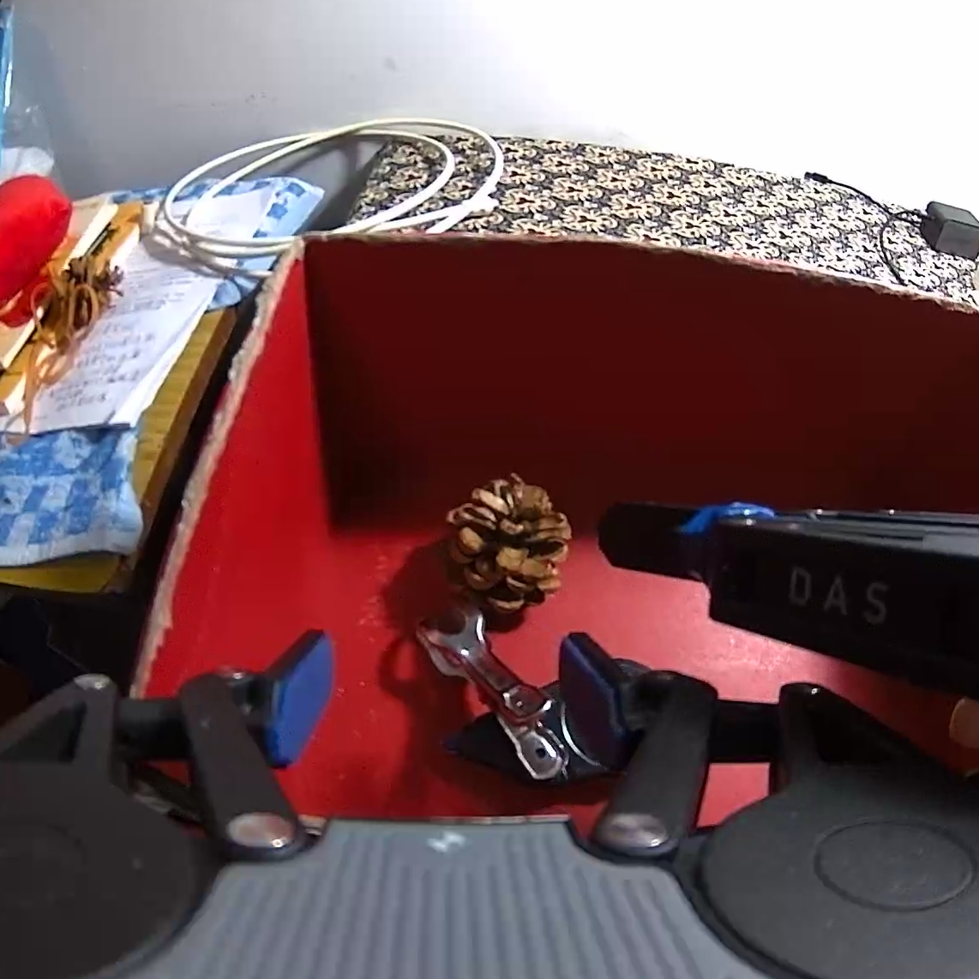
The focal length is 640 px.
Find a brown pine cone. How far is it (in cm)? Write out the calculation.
Location: (509, 543)
Opposite edges: (469, 496), (546, 596)
Span in the image = √((546 − 469)² + (596 − 496)²) = 126 px
Real span ≈ 5.1 cm
Depth = focal length × real span ÷ span in the image = 640 × 5.1 ÷ 126 = 25.9 cm
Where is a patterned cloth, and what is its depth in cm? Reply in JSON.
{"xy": [689, 195], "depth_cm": 49.2}
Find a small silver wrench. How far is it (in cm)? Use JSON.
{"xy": [488, 675], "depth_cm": 22.2}
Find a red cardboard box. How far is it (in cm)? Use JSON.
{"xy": [646, 349], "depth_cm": 24.5}
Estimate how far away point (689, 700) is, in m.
0.091
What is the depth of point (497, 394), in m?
0.268
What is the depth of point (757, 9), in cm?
40.8
